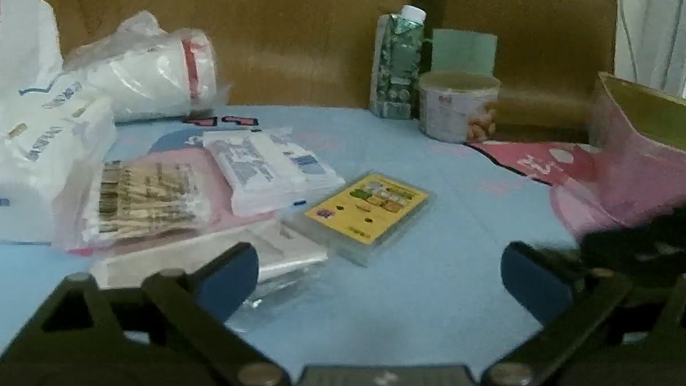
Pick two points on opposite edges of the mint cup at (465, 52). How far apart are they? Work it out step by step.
Physical size ≈ 8.0 cm
Endpoints: (430, 49), (495, 55)
Size in the image = sqrt((495 - 430)^2 + (55 - 49)^2) = 65 px
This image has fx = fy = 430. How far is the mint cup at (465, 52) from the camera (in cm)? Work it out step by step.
Distance = focal length * physical size / size in the image = 430 * 8.0 / 65 = 52.9 cm
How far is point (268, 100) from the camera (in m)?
0.510
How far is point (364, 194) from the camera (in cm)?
27.1
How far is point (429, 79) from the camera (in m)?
0.438
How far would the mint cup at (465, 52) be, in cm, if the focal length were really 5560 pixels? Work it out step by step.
Distance = focal length * physical size / size in the image = 5560 * 8.0 / 65 = 684.3 cm
